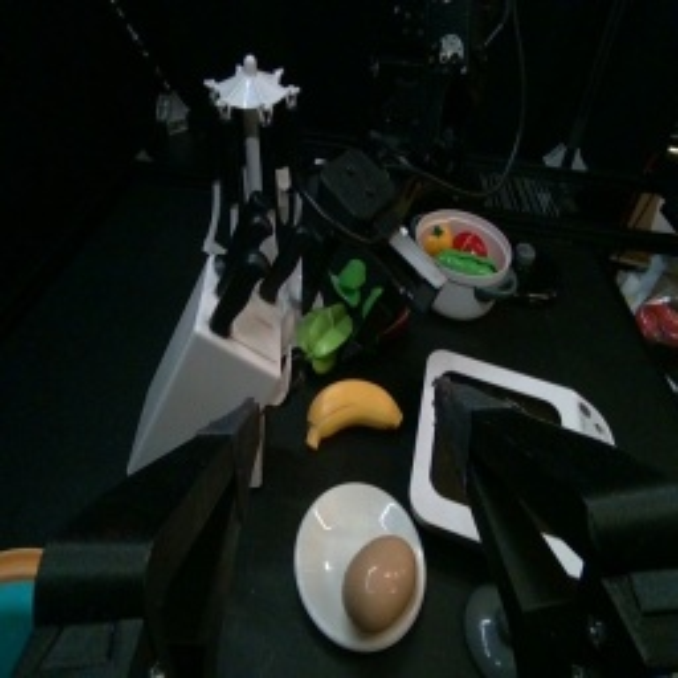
Q: Distance from point (x=345, y=406) to point (x=565, y=229) (inches)? No need to be exact.
A: 21 inches
Q: How far does the camera sit from the banana at (x=350, y=414) (inches)? No need to be exact.
A: 17 inches
Q: What is the depth value of point (x=565, y=229) (inches)? No need to be exact.
A: 28 inches
Q: Depth reading at point (x=345, y=406) (inches)? No need to be exact.
A: 17 inches
